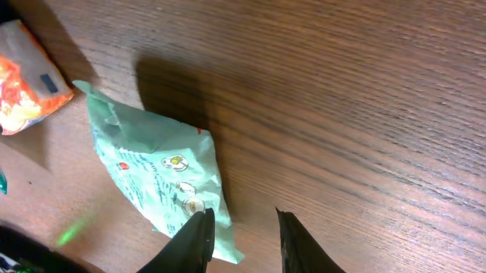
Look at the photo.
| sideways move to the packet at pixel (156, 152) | left 3.9 centimeters |
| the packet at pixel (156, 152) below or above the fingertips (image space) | above |
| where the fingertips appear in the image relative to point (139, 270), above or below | above |
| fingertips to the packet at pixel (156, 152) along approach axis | 2.9 centimeters |
